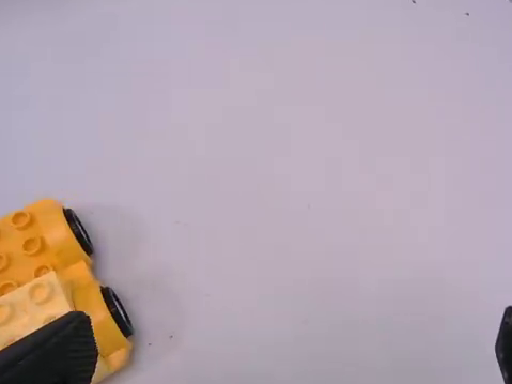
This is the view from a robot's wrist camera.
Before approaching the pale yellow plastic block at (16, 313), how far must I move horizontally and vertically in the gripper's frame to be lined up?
Left by 11.5 cm, down by 5.2 cm.
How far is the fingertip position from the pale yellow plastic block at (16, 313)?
Around 13.9 cm.
